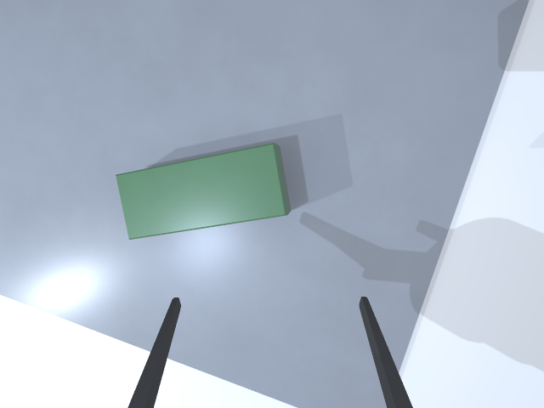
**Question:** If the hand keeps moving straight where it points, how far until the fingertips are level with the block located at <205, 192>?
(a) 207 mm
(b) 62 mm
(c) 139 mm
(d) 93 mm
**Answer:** d

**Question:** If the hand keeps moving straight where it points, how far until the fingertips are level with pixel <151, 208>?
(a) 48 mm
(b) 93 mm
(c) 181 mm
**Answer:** b

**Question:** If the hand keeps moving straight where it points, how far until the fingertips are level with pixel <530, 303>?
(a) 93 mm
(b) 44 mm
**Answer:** b

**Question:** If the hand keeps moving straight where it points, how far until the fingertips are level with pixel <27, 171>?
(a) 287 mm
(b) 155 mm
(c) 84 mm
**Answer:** b

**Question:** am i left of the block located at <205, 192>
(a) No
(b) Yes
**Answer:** a

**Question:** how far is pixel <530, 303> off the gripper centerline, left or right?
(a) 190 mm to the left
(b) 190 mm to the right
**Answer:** b

